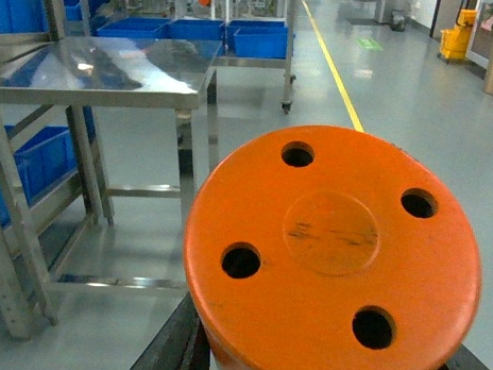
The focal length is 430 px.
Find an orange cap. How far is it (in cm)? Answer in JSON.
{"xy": [332, 279], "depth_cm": 6.3}
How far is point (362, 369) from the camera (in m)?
0.063
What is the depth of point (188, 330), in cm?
7.5
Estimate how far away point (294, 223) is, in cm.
6.5
